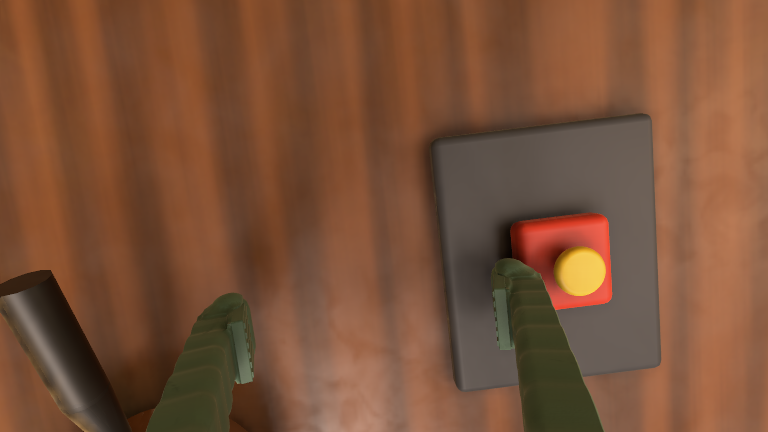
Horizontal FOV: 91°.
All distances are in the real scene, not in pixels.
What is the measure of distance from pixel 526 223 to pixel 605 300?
67mm

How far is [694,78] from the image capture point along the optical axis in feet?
0.81

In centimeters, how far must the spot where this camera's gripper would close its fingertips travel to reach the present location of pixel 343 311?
4.0

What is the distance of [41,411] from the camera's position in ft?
0.86

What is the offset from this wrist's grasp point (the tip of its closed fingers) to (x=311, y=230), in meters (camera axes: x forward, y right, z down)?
(0.025, -0.042, -0.045)

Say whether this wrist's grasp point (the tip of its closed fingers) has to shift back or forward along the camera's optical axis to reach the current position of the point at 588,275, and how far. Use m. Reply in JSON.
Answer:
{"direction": "back", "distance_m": 0.020}

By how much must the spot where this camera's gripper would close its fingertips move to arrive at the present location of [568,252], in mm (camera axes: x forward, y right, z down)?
(-21, 108, -35)

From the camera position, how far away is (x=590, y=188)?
0.24 metres

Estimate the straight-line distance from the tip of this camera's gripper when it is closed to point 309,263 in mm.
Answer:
57

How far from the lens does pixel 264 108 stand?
243 mm

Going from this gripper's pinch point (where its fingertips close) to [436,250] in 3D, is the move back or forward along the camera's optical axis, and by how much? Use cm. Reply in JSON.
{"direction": "forward", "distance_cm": 2.9}

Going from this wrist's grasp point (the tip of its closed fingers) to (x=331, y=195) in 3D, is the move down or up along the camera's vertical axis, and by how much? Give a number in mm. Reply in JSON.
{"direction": "up", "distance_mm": 69}

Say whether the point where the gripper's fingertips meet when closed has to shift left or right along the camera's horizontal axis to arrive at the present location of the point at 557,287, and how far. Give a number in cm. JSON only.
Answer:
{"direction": "right", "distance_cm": 11.0}

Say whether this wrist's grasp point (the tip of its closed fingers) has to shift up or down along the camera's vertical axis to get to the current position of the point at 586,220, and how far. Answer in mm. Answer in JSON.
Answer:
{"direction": "up", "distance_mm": 53}

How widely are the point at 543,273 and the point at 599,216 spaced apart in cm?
4.7

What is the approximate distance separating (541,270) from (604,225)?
0.147 feet

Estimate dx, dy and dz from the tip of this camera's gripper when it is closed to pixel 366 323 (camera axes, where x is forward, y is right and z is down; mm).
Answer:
(33, -6, 19)

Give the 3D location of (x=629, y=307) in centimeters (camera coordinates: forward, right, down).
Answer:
(24.5, 16.0, 6.0)

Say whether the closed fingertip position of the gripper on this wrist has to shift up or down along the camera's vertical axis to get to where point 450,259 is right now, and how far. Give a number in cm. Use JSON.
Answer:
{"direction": "up", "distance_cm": 2.8}

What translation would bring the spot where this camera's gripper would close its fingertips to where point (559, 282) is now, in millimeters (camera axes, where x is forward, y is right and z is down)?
(-19, 104, -18)
